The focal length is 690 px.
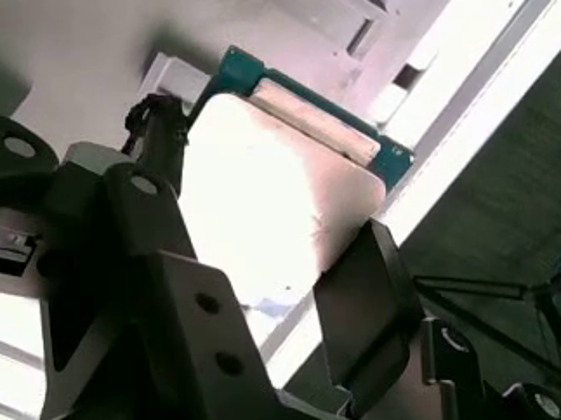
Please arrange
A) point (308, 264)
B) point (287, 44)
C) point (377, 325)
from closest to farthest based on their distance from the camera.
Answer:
point (377, 325) < point (308, 264) < point (287, 44)

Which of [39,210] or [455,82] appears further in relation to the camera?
[455,82]

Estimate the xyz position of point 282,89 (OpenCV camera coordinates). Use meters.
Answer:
(0.000, -0.024, 0.138)

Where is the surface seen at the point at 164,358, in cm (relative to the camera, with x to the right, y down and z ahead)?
(-1.4, 1.7, 7.9)

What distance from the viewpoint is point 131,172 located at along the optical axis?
0.373ft

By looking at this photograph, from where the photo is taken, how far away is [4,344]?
12.31 inches

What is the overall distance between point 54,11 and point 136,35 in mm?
28

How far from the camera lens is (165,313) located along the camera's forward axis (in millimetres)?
83

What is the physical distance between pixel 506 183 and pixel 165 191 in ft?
3.931

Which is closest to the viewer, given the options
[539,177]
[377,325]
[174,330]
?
[174,330]

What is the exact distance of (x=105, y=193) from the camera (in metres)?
0.108

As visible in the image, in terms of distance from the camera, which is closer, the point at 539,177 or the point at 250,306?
the point at 250,306

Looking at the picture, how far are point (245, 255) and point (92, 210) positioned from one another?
0.166ft

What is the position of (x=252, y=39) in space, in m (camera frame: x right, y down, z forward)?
(-0.010, -0.058, 0.235)

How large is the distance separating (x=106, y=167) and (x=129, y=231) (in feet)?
0.081

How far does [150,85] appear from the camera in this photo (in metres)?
0.230

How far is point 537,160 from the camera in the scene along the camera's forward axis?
48.02 inches

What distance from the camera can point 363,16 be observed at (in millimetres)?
221

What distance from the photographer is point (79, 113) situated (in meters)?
0.247

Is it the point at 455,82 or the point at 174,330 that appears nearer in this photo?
the point at 174,330

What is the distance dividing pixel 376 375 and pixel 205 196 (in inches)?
1.97

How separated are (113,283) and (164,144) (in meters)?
0.042

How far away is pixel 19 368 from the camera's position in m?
0.319
